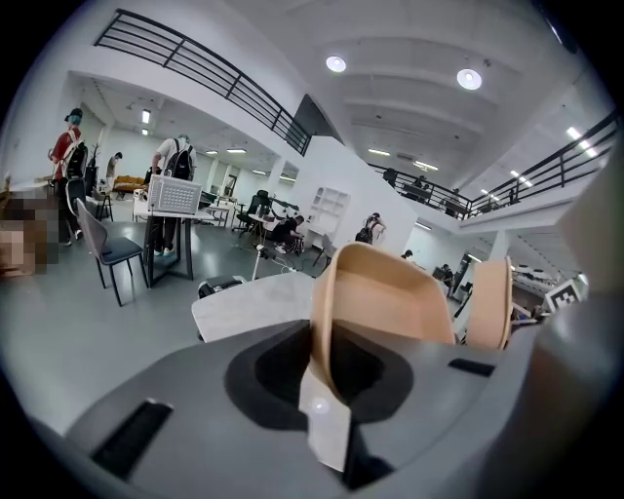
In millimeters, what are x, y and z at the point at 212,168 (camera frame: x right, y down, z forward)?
(-4412, -3573, 5227)

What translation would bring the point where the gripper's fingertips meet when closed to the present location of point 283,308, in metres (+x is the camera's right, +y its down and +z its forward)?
(-0.122, 0.173, 0.428)

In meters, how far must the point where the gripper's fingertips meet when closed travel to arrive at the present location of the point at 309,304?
0.544

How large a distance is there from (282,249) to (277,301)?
2.714 m

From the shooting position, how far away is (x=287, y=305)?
1.840 feet

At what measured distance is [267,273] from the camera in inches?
86.43

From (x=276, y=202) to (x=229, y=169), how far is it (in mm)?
4311

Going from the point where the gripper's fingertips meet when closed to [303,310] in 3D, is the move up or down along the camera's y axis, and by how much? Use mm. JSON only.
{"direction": "down", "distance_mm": 193}

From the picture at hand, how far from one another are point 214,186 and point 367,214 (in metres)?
6.579

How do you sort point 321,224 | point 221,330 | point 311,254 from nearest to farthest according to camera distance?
point 221,330, point 311,254, point 321,224

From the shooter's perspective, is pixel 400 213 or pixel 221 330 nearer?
pixel 221 330

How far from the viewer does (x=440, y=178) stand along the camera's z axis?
6155 millimetres

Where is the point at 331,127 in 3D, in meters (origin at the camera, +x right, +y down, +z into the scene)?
(0.797, -5.181, 5.151)

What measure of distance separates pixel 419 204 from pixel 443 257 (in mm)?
2462

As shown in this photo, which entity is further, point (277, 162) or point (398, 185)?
point (398, 185)

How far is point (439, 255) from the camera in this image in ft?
16.197

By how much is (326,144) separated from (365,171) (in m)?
1.637

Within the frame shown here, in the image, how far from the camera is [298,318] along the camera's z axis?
0.515 meters

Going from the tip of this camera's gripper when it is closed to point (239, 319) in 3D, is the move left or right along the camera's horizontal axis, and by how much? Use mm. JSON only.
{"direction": "left", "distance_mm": 237}

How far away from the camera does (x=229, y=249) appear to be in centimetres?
245.7

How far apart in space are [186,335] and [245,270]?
1276 mm

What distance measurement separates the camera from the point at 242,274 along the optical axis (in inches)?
75.24

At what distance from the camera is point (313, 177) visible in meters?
4.387

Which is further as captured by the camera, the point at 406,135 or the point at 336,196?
the point at 406,135

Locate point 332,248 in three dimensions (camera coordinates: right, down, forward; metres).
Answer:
(0.374, -0.030, 2.752)

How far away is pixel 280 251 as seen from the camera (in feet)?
10.501

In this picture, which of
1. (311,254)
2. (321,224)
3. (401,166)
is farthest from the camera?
(401,166)
